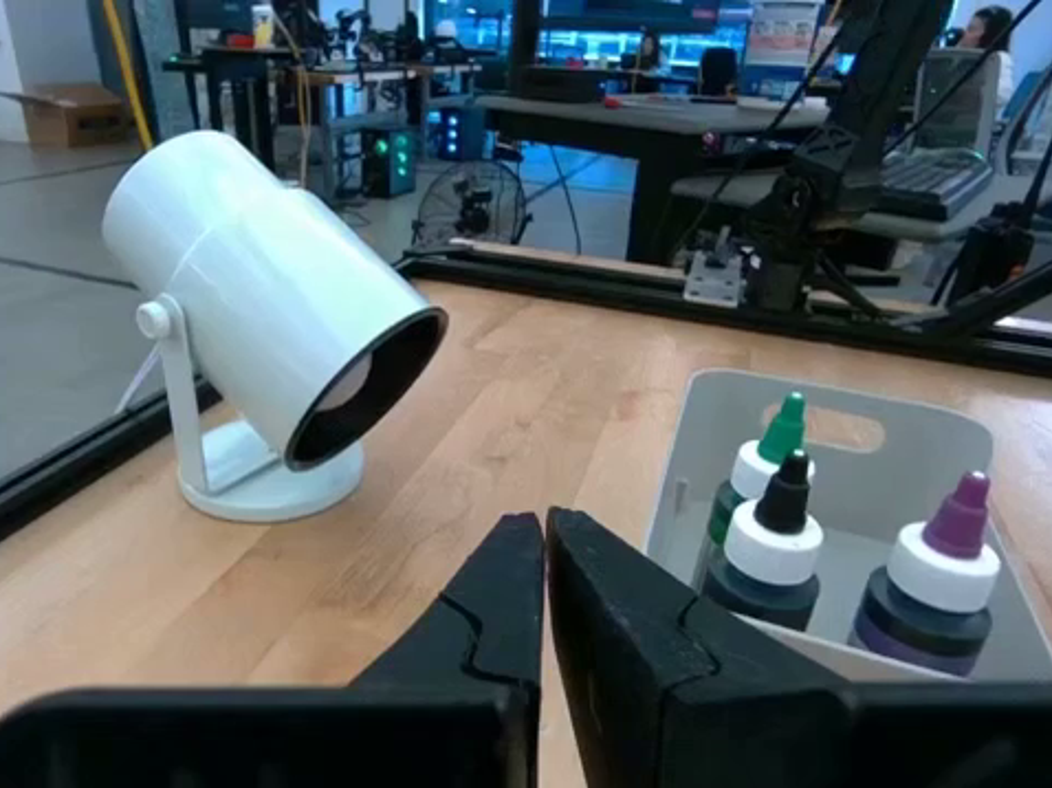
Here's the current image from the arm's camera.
Tell me how wide the large white cylinder located at (315, 331) is.
A) 1.4 in
B) 2.3 in
C) 6.3 in
D) 3.8 in
D) 3.8 in

How long is the large white cylinder located at (315, 331) at its longest point?
A) 12.8 in
B) 3.6 in
C) 6.8 in
D) 1.9 in
C) 6.8 in

Judging from the image, how far is the large white cylinder located at (315, 331) from the black-tipped bottle located at (760, 582)?
A) 8.1 in
B) 1.8 in
C) 0.9 in
D) 3.8 in
A) 8.1 in

